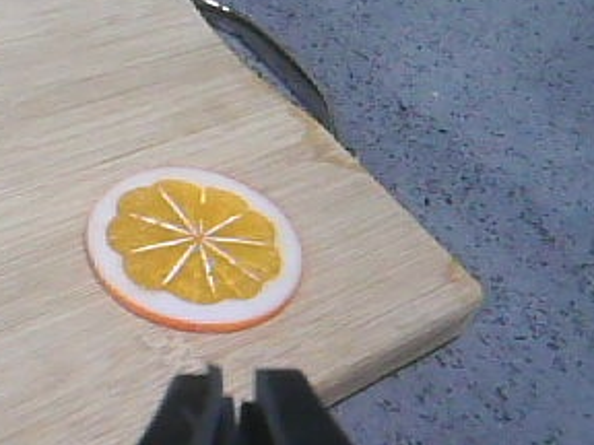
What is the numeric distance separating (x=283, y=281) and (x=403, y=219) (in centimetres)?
4.9

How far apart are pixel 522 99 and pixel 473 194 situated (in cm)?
6.3

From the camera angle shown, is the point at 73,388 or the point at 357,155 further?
the point at 357,155

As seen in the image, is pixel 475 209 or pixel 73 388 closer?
pixel 73 388

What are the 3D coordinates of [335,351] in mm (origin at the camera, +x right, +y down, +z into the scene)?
(10, 33, 264)

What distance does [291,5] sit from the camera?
39.5 cm

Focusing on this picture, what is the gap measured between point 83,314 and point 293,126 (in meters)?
0.099

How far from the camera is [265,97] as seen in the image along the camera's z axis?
1.068 ft

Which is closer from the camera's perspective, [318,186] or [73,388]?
[73,388]

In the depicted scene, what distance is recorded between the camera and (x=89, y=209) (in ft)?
0.914

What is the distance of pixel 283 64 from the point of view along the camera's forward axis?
36.3cm

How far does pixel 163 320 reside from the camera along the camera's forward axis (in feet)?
0.841

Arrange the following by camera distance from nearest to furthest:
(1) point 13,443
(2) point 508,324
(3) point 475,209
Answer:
(1) point 13,443 → (2) point 508,324 → (3) point 475,209

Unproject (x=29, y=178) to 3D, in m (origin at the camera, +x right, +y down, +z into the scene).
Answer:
(-0.075, -0.013, 0.282)

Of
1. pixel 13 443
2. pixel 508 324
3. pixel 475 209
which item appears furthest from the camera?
pixel 475 209

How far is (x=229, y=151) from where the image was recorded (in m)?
0.305

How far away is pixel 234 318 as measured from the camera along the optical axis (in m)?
0.259

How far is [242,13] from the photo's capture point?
15.12 inches

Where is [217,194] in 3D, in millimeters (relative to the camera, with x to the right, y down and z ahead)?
(-23, -8, 287)

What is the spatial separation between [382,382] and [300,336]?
29 mm

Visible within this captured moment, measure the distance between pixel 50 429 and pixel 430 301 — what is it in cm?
10.9

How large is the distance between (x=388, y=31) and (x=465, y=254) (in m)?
0.116

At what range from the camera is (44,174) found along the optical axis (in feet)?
0.931
